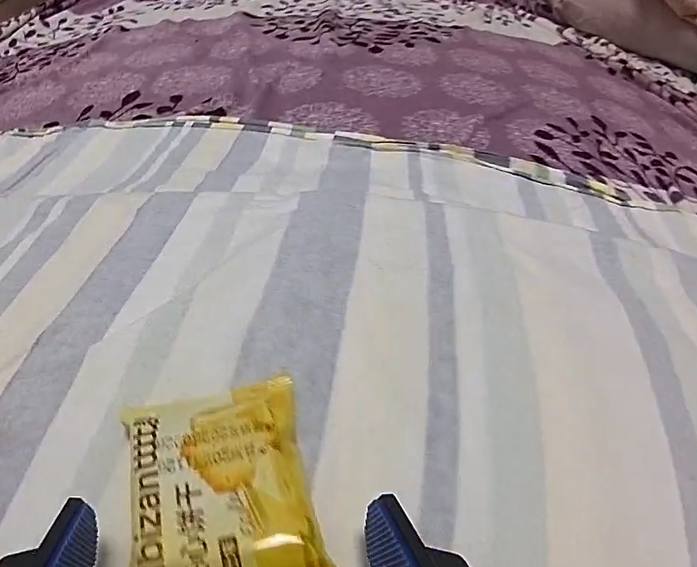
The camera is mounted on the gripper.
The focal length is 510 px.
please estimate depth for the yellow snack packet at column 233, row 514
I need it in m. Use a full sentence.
From the lens, the yellow snack packet at column 233, row 514 is about 0.113 m away.
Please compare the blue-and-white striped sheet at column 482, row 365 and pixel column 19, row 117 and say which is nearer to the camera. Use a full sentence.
Weighing the blue-and-white striped sheet at column 482, row 365 against pixel column 19, row 117 for camera distance, the nearer is the blue-and-white striped sheet at column 482, row 365.
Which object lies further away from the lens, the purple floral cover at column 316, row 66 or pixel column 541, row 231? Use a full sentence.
Between the purple floral cover at column 316, row 66 and pixel column 541, row 231, the one lying at greater depth is the purple floral cover at column 316, row 66.
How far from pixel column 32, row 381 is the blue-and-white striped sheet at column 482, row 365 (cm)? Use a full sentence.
The direct distance between the blue-and-white striped sheet at column 482, row 365 and pixel column 32, row 381 works out to 16.6 cm.
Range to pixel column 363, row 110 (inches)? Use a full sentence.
The estimated depth of pixel column 363, row 110 from the camera is 20.4 in.
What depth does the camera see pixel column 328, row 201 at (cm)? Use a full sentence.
From where the picture was taken, pixel column 328, row 201 is about 26.6 cm away.
